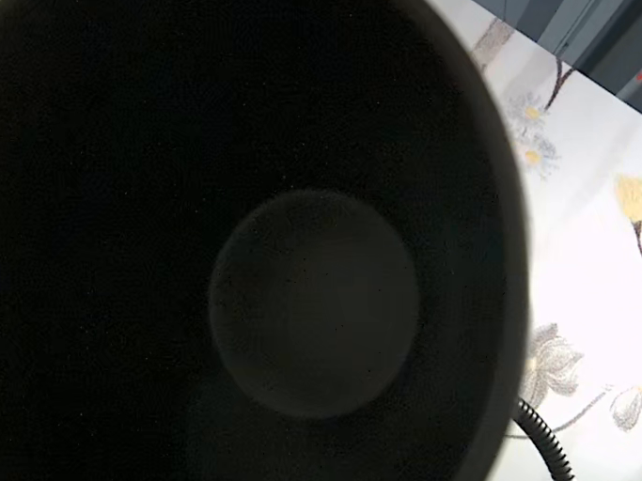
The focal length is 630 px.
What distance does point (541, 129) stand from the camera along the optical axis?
841mm

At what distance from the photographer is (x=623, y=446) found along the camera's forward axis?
2.499 ft

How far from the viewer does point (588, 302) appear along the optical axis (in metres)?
0.797

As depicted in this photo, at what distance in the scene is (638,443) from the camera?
2.502 ft

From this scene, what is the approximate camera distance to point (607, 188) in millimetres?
826

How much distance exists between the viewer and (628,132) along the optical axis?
0.843 metres

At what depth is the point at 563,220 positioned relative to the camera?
81.7cm

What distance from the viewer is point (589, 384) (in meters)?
0.776
